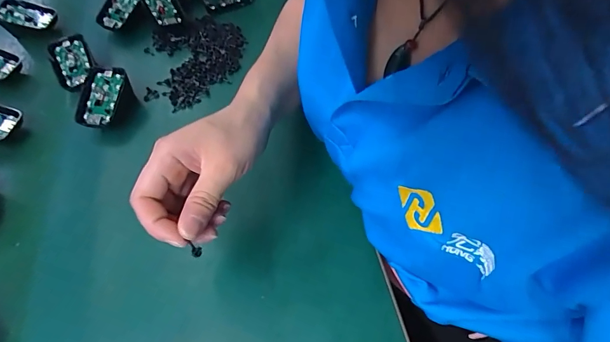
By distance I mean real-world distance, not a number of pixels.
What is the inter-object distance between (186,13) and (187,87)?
13.5 centimetres

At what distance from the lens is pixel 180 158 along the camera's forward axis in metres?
0.268

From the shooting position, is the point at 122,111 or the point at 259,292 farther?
the point at 122,111

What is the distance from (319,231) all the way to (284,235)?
1.29 inches

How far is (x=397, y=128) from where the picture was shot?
201 mm

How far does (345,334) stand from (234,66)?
332 mm

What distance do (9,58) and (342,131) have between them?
47.6cm

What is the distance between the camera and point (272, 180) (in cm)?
38.3

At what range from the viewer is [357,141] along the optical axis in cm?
24.8

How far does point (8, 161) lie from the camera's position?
42.1 cm

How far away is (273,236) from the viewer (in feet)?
1.188

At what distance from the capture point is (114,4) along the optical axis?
52.0 cm

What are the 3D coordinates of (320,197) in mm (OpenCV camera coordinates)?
(15, 26, 372)

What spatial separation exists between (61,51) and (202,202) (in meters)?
0.334

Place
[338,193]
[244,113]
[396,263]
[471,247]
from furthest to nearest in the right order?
[338,193] → [396,263] → [244,113] → [471,247]

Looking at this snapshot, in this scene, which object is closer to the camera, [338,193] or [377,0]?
[377,0]

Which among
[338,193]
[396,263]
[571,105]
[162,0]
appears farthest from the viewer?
[162,0]

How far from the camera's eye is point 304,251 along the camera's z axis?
351 millimetres

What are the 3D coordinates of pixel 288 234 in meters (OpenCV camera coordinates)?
(-0.015, 0.059, 0.363)

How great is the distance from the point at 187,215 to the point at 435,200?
0.530 ft

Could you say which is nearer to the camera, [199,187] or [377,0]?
[377,0]

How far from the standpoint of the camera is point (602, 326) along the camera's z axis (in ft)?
0.554

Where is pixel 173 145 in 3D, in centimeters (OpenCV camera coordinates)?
(-8.9, -1.7, 26.7)
